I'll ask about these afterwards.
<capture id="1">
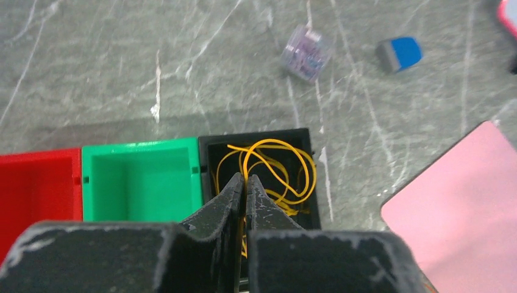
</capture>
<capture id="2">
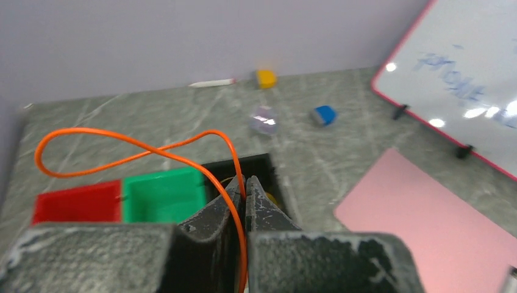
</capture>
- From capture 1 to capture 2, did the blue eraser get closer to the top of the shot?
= no
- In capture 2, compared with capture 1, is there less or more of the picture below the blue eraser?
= less
